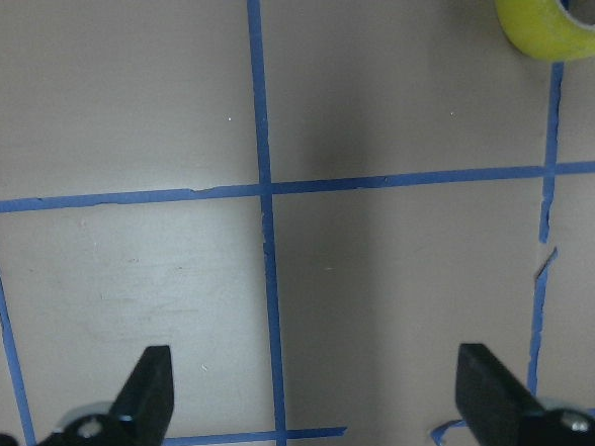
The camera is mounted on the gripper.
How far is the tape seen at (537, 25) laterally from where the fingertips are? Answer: right 6.5 inches
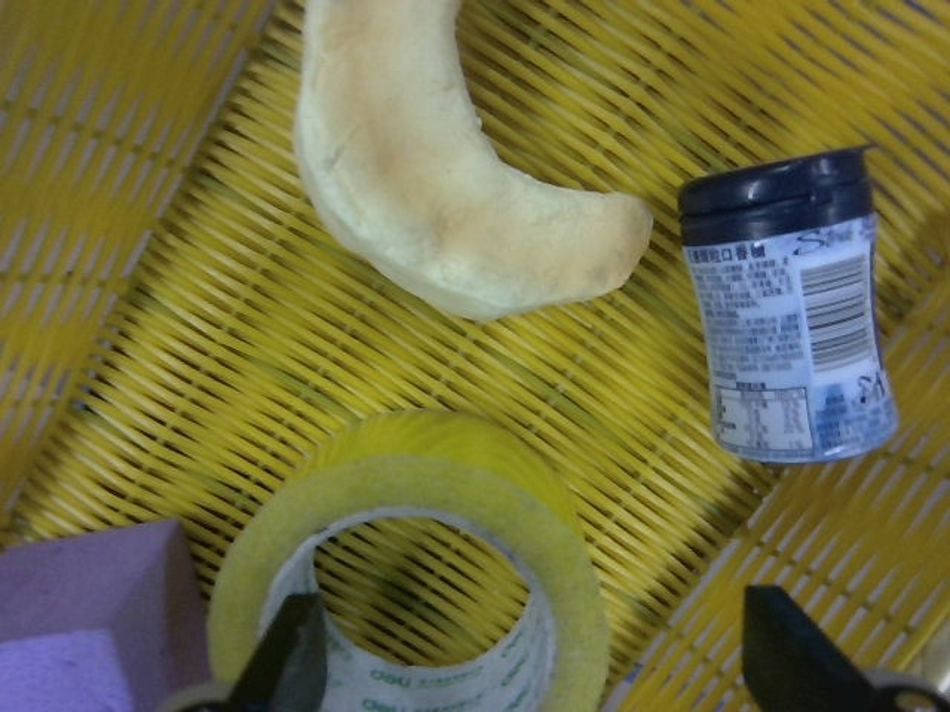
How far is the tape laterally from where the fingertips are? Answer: left 0.7 inches
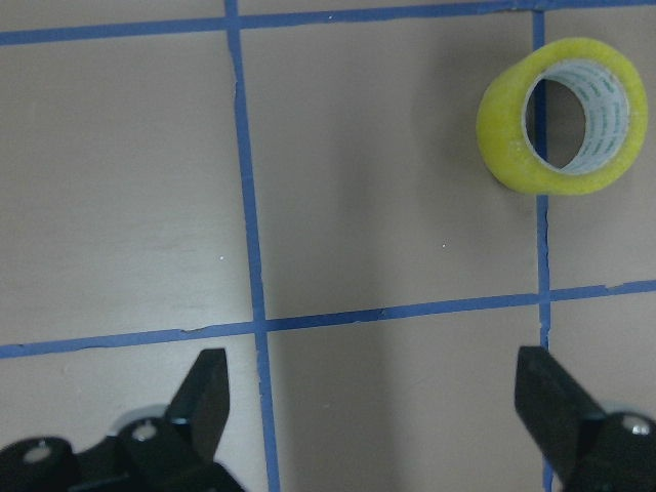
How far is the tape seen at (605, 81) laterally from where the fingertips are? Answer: right 7.1 inches
